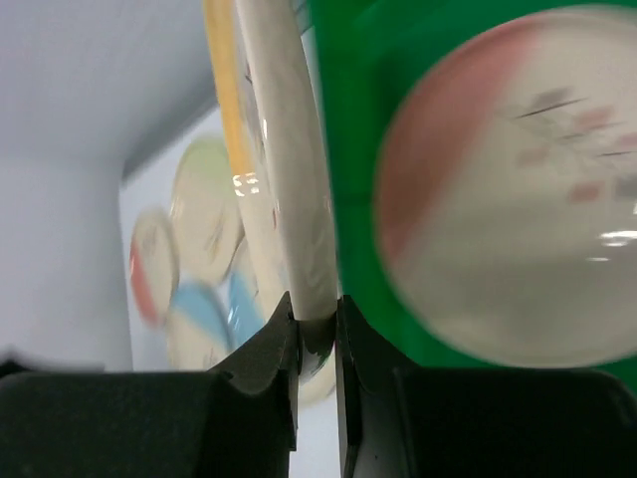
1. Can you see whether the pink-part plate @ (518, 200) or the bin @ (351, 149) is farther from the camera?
The bin.
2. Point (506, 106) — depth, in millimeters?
243mm.
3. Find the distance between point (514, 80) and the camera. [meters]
0.239m.
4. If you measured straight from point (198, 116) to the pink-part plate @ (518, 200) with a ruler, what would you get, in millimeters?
496mm.
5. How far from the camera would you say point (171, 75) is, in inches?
21.9in.
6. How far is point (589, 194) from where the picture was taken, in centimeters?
21.5cm.
